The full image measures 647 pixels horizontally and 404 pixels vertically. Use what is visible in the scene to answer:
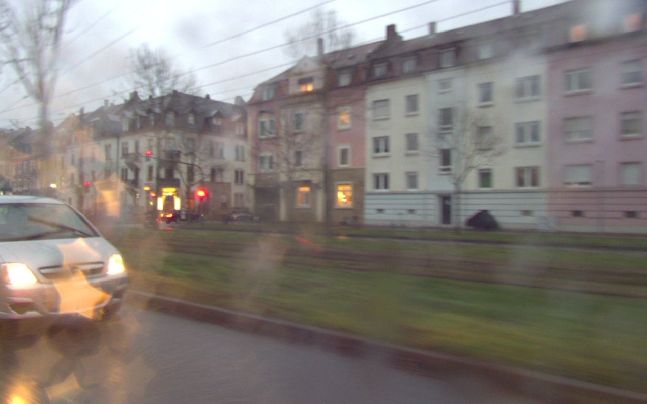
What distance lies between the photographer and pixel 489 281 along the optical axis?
8.76 m

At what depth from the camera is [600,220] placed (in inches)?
1318

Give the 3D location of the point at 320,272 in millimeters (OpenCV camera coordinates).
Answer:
(-72, 1313, 9736)

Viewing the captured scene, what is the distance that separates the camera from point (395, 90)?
4292 cm

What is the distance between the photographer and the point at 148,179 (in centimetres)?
6610

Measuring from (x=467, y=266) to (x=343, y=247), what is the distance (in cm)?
630

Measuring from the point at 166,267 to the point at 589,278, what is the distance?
795cm

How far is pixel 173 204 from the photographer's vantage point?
59.4 metres

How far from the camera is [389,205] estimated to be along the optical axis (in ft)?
141

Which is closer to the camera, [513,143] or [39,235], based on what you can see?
[39,235]

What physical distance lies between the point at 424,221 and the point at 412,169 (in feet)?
14.0

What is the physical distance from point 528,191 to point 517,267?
2725cm

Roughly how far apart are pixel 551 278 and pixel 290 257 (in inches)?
239

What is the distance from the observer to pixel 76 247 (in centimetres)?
652

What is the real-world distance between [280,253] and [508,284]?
723 centimetres

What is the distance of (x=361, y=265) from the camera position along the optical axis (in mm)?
11479

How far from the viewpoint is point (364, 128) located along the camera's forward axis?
44748mm

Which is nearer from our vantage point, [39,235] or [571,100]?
[39,235]

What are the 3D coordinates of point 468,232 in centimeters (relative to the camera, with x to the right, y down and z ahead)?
(939, 196, 3367)

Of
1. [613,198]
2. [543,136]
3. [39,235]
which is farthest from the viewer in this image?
[543,136]

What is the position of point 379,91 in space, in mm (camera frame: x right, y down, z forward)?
(4761, -9255, 43804)

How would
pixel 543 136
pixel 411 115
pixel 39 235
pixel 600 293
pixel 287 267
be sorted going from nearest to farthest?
pixel 39 235 → pixel 600 293 → pixel 287 267 → pixel 543 136 → pixel 411 115
